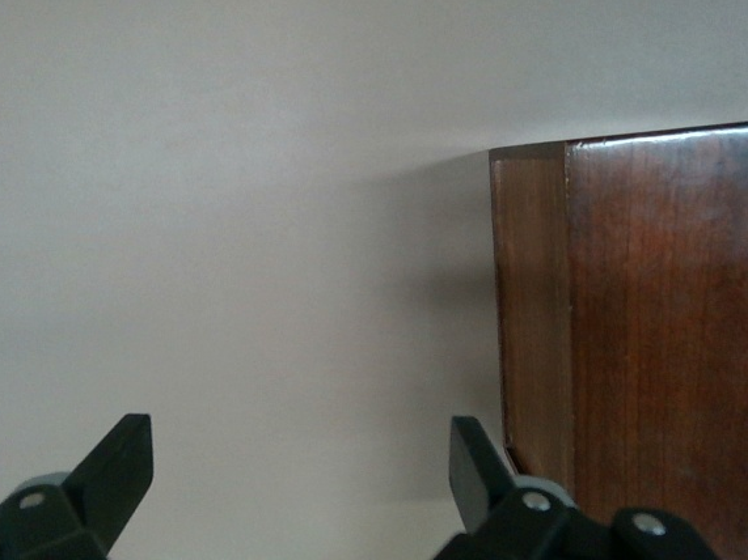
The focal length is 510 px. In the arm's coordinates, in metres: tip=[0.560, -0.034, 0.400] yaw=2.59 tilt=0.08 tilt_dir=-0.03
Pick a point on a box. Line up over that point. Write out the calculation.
Box: pixel (658, 325)
Spot straight below the gripper: (351, 259)
Offset right in the picture ≈ 0.218 m
Offset up in the picture ≈ -0.014 m
Picture right, in the arm's axes = (cos(yaw), sin(yaw)) = (cos(2.59), sin(2.59)) = (-0.852, 0.524)
Picture up, in the arm's axes = (-sin(yaw), cos(yaw)) = (-0.524, -0.852)
Move = offset right × picture right + offset up × picture up = 0.218 × (-0.852, 0.524) + (-0.014) × (-0.524, -0.852) = (-0.178, 0.126) m
New position = tip + move = (0.560, -0.034) + (-0.178, 0.126) = (0.382, 0.092) m
Distance to move = √((-0.178)² + 0.126²) = 0.218 m
Lined up before moving (within 0.02 m)? 0.218 ≥ 0.02, so no
